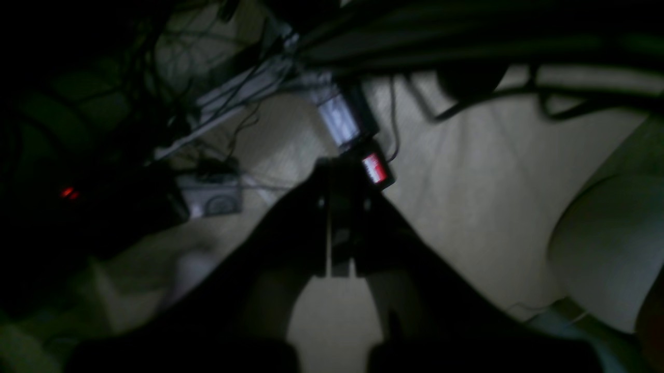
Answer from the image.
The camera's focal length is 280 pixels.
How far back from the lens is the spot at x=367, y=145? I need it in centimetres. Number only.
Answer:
58.2
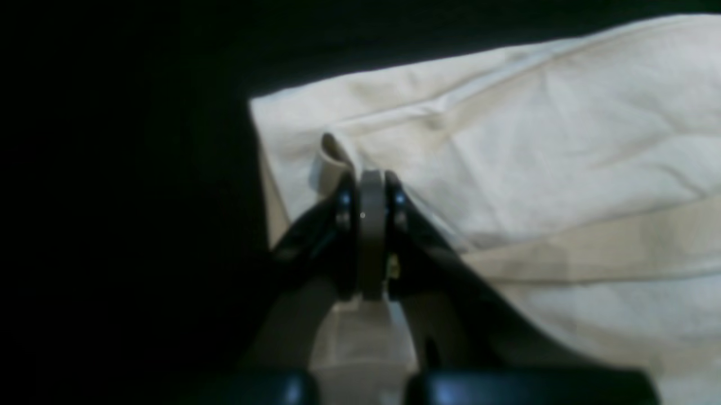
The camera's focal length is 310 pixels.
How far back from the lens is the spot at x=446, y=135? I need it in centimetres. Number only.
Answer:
12.8
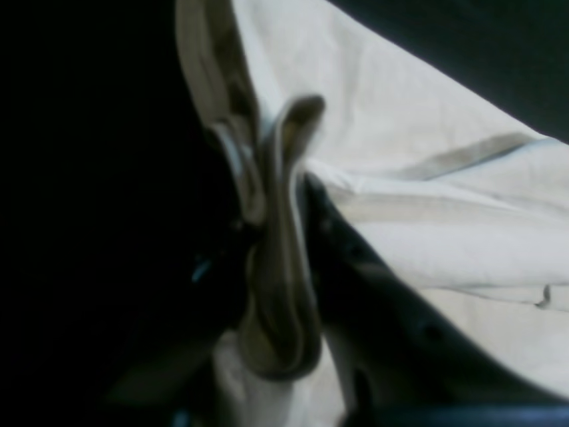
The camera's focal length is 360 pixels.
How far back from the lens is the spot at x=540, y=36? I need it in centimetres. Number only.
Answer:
26.0
